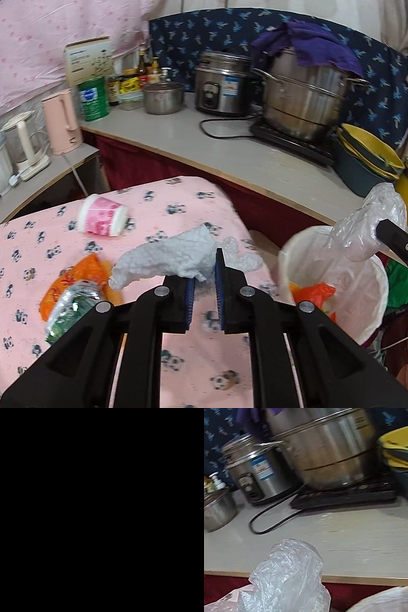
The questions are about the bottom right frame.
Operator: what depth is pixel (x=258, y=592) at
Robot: The camera sees pixel (x=258, y=592) at a depth of 12.3 cm.
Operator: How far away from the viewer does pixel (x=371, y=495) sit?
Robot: Pixel (x=371, y=495) appears at a camera distance of 48.4 cm.
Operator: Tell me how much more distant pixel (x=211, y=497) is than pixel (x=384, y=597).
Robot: The depth of pixel (x=211, y=497) exceeds that of pixel (x=384, y=597) by 50.7 cm.
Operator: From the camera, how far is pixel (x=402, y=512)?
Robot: The distance between the lens and pixel (x=402, y=512) is 44.7 cm.
